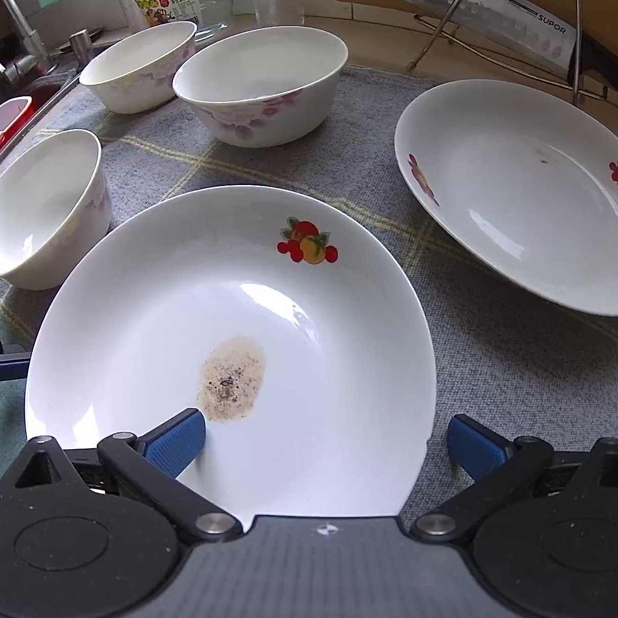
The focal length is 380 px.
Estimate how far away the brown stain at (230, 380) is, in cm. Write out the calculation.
Physical size: about 3.9 cm
Opposite edges: (223, 422), (238, 336)
Size in pixels = sqrt((238 - 223)^2 + (422 - 336)^2) = 87 px
Depth = focal length * physical size / size in pixels = 380 * 3.9 / 87 = 17.0 cm
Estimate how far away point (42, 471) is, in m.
0.07
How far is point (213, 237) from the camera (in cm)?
17.5
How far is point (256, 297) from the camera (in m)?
0.17
